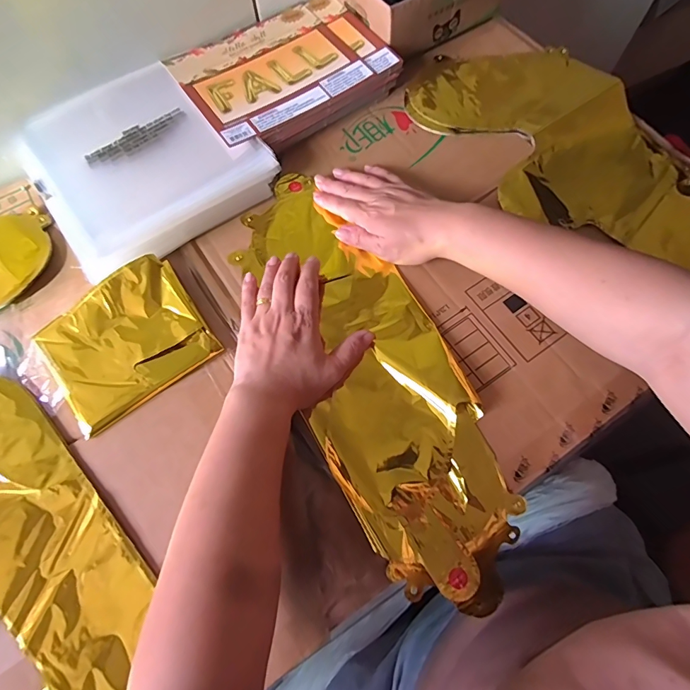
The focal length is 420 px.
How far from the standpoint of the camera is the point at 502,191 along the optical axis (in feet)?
1.510

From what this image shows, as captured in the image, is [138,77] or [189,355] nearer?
[189,355]

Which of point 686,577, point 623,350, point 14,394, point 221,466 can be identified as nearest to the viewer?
point 221,466

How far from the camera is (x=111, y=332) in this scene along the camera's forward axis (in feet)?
1.342

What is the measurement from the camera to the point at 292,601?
1.100 feet

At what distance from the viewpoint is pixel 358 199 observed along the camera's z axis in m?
0.433

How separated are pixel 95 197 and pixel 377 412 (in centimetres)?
36.8

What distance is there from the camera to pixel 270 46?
52.1 centimetres

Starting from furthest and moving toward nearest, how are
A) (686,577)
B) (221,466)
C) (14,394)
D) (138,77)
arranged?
(686,577) → (138,77) → (14,394) → (221,466)

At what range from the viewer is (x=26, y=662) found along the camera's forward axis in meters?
0.321

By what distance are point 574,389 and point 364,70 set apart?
1.379 ft

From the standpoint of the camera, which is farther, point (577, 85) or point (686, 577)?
point (686, 577)

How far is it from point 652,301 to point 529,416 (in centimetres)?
14.0

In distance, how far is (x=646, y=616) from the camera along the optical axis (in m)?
0.253

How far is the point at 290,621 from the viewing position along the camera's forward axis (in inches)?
13.01

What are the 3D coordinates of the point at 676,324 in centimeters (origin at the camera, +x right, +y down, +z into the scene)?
(22.3, -1.4, 28.4)

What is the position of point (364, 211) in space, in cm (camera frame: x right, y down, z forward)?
(1.9, -13.3, 42.0)

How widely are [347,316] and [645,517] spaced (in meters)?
0.711

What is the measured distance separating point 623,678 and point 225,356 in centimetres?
36.0

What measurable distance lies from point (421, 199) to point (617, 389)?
0.836ft

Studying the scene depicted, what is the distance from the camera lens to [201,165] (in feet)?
1.522

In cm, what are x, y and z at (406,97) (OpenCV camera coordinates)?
(7.5, -30.5, 52.0)

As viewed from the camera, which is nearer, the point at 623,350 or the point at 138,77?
the point at 623,350
